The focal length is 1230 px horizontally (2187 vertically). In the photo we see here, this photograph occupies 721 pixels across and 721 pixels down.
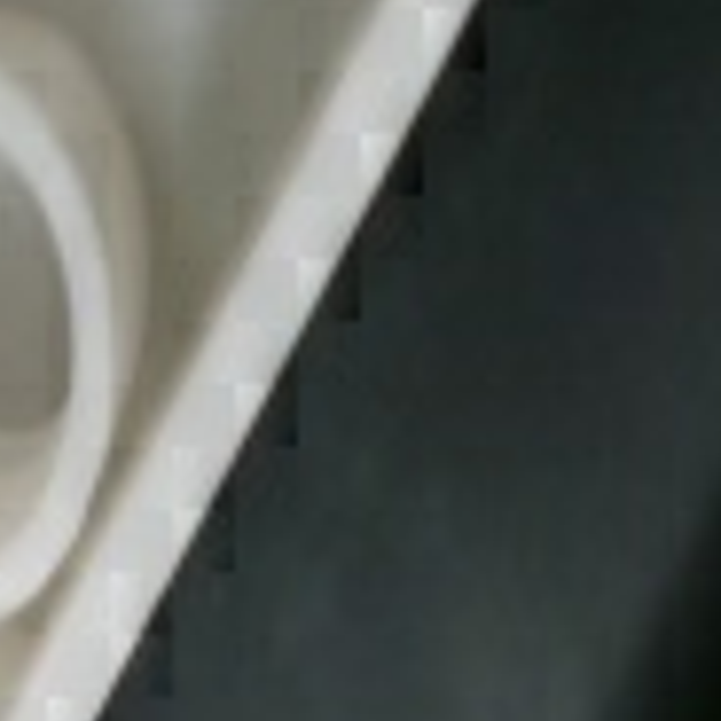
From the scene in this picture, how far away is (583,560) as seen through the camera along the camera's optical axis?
155 millimetres

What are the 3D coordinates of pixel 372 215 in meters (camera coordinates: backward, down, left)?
(-0.149, -0.010, -0.001)

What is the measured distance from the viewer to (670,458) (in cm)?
15.4

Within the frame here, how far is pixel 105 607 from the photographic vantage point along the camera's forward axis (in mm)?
143

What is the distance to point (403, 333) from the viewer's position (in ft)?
0.493

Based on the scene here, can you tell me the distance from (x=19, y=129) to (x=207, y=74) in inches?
0.99

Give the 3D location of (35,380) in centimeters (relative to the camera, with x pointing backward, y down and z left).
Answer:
(-15.3, 0.1, 4.1)

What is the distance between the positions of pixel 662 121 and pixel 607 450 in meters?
0.023

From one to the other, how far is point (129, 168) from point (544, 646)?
62 millimetres

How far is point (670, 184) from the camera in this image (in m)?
0.149

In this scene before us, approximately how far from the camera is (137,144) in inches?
5.91

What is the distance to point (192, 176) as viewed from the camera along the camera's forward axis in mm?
151

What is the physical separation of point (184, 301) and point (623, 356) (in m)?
0.054

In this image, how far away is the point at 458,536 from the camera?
154mm

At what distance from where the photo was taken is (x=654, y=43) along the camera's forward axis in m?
0.147

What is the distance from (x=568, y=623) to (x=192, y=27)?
0.206ft

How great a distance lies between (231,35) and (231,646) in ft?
0.141

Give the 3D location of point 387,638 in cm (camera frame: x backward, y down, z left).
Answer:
(-15.7, 2.0, -0.3)
